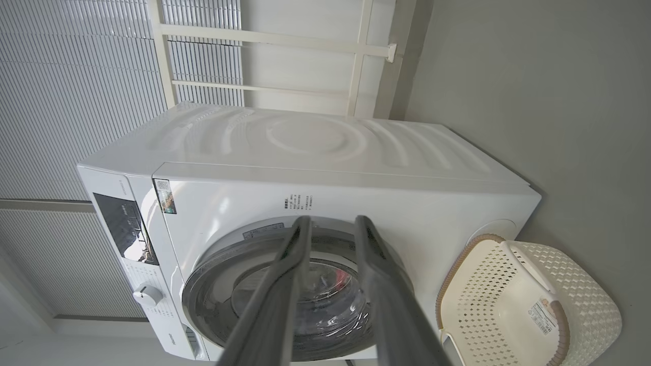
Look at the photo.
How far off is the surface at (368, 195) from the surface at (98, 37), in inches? 60.7 inches
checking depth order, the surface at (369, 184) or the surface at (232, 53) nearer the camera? The surface at (369, 184)
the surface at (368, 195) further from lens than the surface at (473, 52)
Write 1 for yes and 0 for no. 0
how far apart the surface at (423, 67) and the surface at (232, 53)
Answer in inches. 34.9 inches
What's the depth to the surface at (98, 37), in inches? 46.6 inches
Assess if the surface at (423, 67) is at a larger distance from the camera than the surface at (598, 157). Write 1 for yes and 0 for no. 1
